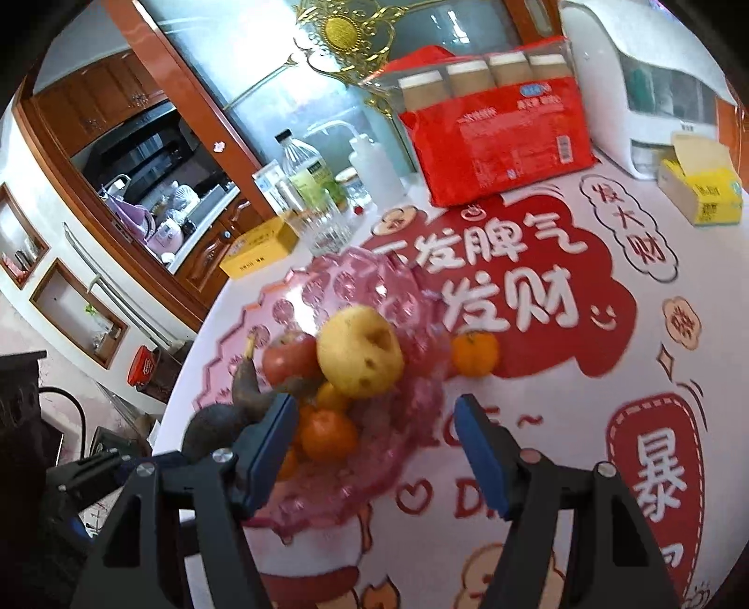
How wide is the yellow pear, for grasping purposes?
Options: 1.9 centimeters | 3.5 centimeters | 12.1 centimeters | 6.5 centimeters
6.5 centimeters
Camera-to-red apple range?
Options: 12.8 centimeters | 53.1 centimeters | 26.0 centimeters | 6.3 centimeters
26.0 centimeters
